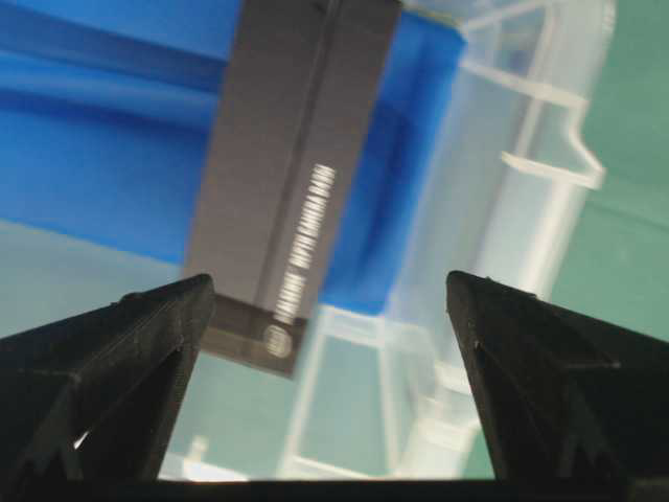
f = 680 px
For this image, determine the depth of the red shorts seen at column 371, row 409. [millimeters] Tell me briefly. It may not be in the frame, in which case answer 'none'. none
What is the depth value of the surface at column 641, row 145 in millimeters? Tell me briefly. I'd say 342 millimeters.
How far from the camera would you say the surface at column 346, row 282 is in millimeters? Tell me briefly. 347 millimeters.
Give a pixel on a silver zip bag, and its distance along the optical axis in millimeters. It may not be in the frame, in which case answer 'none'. none
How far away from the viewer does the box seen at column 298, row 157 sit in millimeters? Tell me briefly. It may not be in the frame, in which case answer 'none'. Around 235 millimeters.
